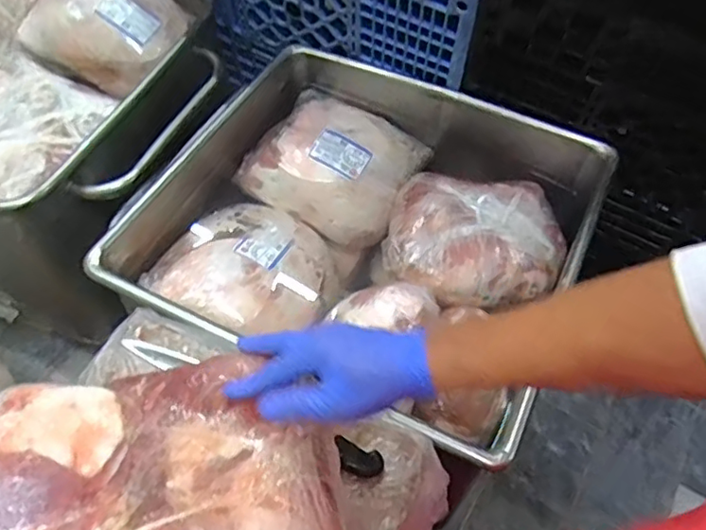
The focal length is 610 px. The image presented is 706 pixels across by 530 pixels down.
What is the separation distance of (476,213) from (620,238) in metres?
0.415

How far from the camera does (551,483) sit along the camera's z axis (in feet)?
4.680

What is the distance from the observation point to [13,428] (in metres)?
0.498

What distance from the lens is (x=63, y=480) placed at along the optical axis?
18.59 inches

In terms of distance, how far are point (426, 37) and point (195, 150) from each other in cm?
46.0

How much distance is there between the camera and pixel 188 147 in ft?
3.657

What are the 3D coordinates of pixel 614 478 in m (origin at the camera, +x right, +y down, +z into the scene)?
(0.616, 0.502, 1.428)

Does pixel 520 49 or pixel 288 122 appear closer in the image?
pixel 520 49

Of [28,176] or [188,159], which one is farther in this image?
[188,159]

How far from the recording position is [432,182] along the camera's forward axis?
1.129m

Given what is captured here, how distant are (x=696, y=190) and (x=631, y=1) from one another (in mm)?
437

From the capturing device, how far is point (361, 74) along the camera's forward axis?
1.189 meters

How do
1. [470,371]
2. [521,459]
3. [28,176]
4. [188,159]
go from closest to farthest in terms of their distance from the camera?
[470,371] → [28,176] → [188,159] → [521,459]

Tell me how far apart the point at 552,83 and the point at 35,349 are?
1290 mm

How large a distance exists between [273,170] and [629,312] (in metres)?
0.834

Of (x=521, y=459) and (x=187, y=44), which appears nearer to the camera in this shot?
(x=187, y=44)

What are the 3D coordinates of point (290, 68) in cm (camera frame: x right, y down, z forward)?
(-12.7, -39.6, 122.4)

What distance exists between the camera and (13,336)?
1445mm

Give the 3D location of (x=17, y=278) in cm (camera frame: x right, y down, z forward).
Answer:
(-63.0, 2.6, 113.9)

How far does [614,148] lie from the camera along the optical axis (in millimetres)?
1071

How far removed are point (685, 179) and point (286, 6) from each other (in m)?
0.822

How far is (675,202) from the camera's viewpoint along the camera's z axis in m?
1.186

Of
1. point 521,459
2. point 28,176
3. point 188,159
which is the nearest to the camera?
point 28,176
